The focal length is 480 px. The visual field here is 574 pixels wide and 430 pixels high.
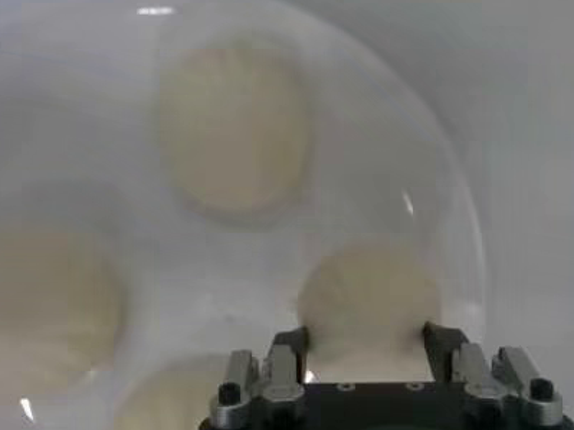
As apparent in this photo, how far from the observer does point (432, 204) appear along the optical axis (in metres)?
0.26

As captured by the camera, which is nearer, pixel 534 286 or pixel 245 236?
pixel 245 236

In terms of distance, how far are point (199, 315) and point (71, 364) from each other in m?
0.06

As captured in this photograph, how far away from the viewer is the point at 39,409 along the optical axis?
0.24 m

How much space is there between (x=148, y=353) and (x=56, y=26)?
0.16 metres

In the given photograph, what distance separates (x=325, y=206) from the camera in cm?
25.9

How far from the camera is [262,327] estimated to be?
25.7 centimetres

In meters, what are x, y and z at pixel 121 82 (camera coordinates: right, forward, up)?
(-0.077, 0.236, 0.062)

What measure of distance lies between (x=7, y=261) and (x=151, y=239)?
0.06 meters

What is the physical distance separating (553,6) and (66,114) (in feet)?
0.95

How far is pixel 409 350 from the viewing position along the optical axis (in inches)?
8.89

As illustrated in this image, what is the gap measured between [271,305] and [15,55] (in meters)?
0.17

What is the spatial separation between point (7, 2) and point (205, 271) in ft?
0.50

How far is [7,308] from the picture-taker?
0.775ft

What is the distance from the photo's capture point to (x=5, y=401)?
0.24 metres

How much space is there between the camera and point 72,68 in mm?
231

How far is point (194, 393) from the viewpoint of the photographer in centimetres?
25.1

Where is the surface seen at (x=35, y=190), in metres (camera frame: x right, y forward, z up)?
(-0.116, 0.236, 0.011)

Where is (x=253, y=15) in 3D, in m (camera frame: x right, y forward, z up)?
(-0.015, 0.232, 0.095)

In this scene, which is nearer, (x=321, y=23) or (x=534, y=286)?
(x=321, y=23)

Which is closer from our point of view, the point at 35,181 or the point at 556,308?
the point at 35,181
